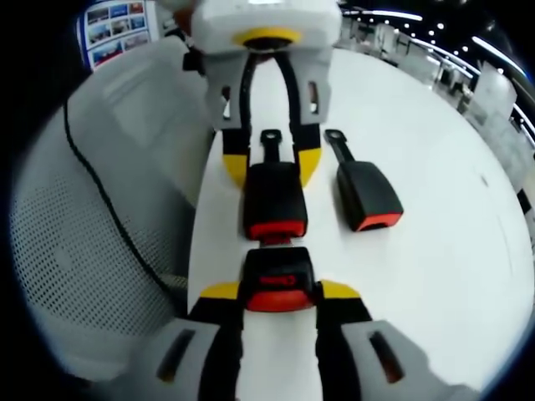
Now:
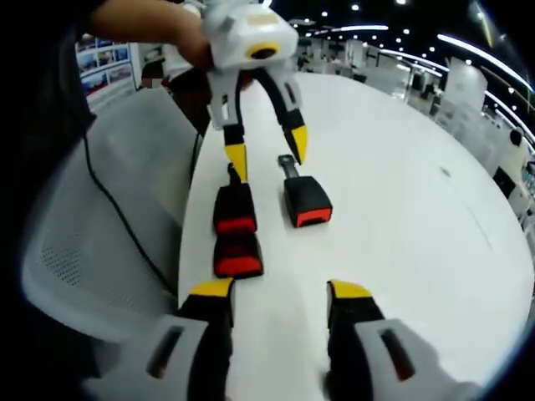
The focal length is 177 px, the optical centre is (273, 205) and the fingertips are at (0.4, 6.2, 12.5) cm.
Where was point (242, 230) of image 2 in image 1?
[285, 233]
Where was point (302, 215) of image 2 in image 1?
[370, 218]
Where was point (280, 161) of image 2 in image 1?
[328, 137]
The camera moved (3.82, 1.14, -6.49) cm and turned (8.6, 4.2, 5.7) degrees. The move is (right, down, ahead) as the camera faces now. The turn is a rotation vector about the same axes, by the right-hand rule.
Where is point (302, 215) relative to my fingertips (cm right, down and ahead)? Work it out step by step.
In image 1: (370, 218)
Lens distortion: too large to triangulate
Depth by eye: about 20.0 cm
Right of the camera = (x - centre x) * depth / focal length = (302 - 273) * 20.0 / 177 = 3.3 cm
Down from the camera = (y - centre y) * depth / focal length = (215 - 205) * 20.0 / 177 = 1.1 cm
From the fingertips = (right, down, depth) - fingertips = (3.3, 1.1, 20.0) - (0.4, 6.2, 12.5) = (2.9, -5.1, 7.5) cm
Between the fingers? no
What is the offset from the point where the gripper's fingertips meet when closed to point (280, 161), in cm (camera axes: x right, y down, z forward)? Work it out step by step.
In image 1: (328, 137)
Lens distortion: too large to triangulate
Depth by eye: about 30.1 cm
Right of the camera = (x - centre x) * depth / focal length = (280 - 273) * 30.1 / 177 = 1.2 cm
Down from the camera = (y - centre y) * depth / focal length = (161 - 205) * 30.1 / 177 = -7.5 cm
From the fingertips = (right, down, depth) - fingertips = (1.2, -7.5, 30.1) - (0.4, 6.2, 12.5) = (0.8, -13.7, 17.6) cm
Between the fingers? no
